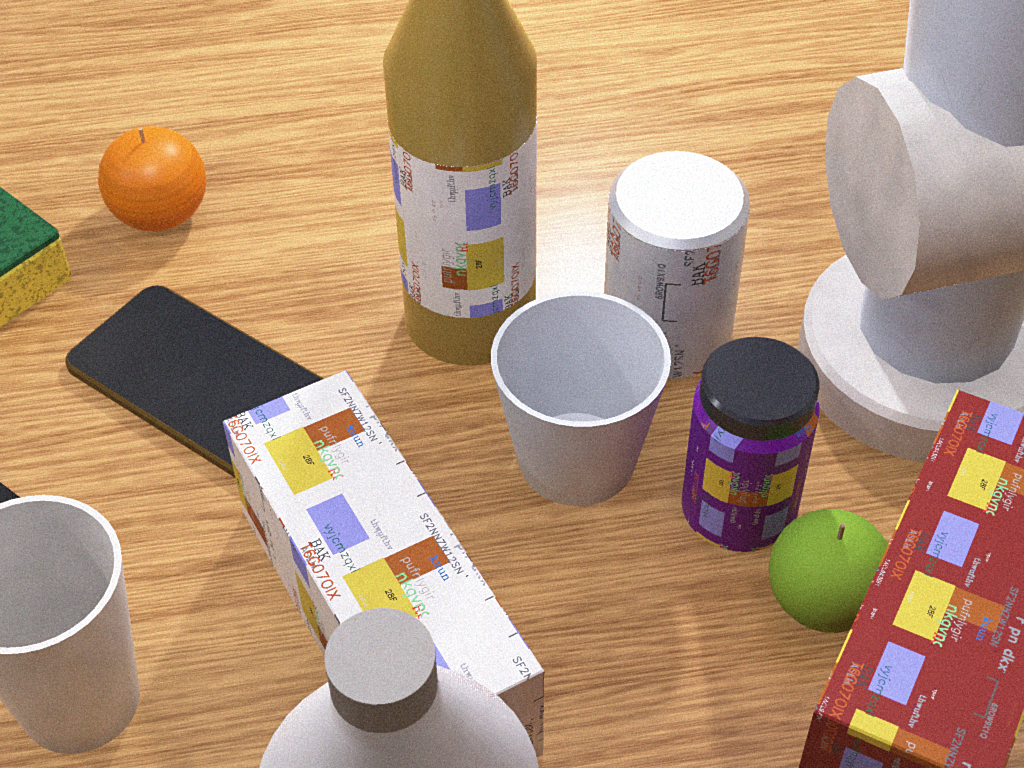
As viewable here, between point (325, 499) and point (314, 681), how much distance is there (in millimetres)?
94

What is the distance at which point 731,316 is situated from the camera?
0.894 meters

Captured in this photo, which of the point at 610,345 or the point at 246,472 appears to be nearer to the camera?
the point at 246,472

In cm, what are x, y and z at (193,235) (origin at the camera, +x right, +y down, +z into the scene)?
(-19.4, -9.0, 98.7)

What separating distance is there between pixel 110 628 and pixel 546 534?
0.783ft

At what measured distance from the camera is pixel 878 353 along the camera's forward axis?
872mm

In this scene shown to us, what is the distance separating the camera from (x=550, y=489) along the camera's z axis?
0.845 meters

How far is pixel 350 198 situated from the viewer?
1.007 meters

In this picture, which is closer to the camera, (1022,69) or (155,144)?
(1022,69)

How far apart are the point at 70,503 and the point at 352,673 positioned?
0.324 meters

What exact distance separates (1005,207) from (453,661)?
32.6cm

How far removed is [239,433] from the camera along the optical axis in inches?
31.03

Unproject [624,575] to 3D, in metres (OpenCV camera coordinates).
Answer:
(0.057, 0.097, 0.826)

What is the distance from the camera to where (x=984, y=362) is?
853 mm

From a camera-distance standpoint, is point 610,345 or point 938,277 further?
point 610,345

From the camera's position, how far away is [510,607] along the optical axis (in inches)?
32.05

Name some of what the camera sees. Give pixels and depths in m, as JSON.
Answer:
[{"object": "phone", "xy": [183, 369], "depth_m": 0.907}]

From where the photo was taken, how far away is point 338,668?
1.434ft
